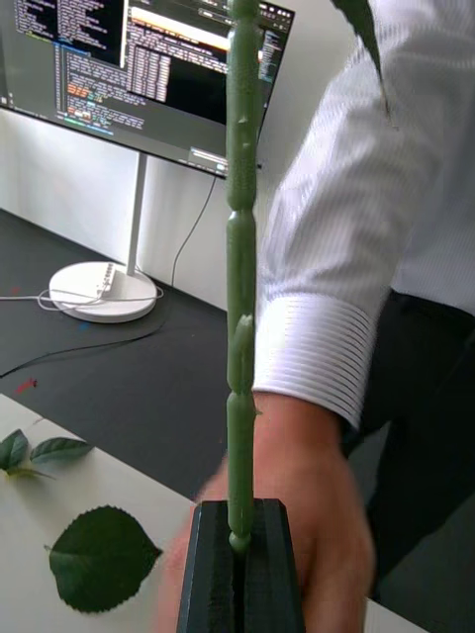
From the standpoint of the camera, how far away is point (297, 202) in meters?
0.243

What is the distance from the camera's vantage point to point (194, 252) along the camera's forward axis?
2.120 m

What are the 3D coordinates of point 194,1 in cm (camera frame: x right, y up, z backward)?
(-13.5, 112.5, -136.4)

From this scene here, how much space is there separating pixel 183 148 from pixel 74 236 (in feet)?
3.669

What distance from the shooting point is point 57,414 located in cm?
140.5

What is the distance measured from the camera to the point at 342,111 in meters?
0.262

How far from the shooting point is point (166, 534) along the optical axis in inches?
16.68

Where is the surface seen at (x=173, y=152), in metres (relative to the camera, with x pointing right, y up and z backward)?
(-0.257, 0.720, -1.687)

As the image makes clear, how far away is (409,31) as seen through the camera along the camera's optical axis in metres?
0.283

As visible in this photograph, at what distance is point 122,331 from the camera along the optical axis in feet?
6.139

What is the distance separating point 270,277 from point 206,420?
54.19 inches

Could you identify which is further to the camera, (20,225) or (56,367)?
(20,225)

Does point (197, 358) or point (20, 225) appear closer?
point (197, 358)

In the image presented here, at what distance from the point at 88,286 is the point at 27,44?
41.32 inches

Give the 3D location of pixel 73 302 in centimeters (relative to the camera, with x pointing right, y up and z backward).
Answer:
(-77.4, 7.7, -189.1)

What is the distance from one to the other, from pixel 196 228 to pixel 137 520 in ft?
5.810

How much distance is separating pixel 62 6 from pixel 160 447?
1.671 meters

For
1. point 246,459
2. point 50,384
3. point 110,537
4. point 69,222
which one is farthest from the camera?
point 69,222

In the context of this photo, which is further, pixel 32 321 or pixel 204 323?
pixel 204 323

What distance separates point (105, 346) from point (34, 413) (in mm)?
1287

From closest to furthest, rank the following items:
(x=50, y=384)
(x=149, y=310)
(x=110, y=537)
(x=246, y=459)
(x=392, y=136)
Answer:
(x=246, y=459)
(x=392, y=136)
(x=110, y=537)
(x=50, y=384)
(x=149, y=310)

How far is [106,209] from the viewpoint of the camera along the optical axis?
2230 millimetres

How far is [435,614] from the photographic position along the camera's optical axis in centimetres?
114.3
